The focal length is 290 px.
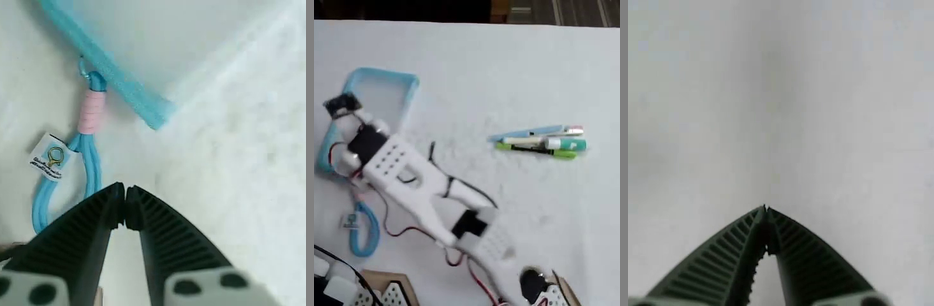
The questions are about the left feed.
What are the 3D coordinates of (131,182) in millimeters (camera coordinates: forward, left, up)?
(213, 16, -22)

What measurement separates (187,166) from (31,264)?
13.9 cm

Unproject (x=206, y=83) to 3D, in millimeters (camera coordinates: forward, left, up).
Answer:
(189, -35, 45)

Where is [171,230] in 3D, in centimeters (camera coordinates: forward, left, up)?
(10.3, -0.7, -2.8)

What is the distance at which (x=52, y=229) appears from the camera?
0.100 metres

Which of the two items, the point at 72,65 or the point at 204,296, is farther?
the point at 72,65

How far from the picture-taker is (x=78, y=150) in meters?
0.206

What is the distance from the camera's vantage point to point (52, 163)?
0.208 metres

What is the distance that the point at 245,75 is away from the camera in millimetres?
186

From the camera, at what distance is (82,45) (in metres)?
0.179

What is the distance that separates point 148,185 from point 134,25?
0.360 ft

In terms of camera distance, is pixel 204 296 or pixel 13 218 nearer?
pixel 204 296

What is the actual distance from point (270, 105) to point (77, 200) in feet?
0.503

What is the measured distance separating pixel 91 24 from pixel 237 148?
12.6cm

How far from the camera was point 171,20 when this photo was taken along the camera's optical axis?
17.8 centimetres

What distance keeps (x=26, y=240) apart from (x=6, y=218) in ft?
0.081

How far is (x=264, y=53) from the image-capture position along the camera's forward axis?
0.596 feet

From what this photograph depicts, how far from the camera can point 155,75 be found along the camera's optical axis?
18.8 centimetres

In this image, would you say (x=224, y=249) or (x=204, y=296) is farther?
(x=224, y=249)

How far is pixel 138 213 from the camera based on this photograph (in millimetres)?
120

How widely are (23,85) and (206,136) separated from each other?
5.13 inches
